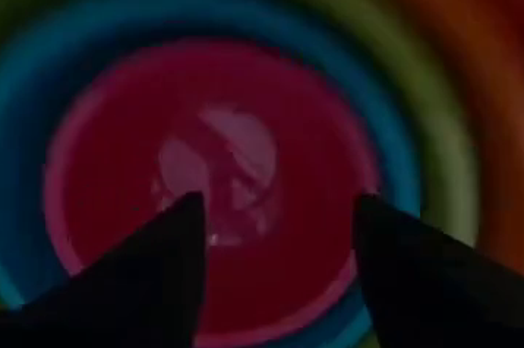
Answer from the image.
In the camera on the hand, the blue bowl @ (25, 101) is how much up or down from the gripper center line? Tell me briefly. Just 0.5 cm up.
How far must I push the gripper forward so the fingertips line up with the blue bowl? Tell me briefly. 6.2 cm or so.
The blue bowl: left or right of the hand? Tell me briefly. Left.
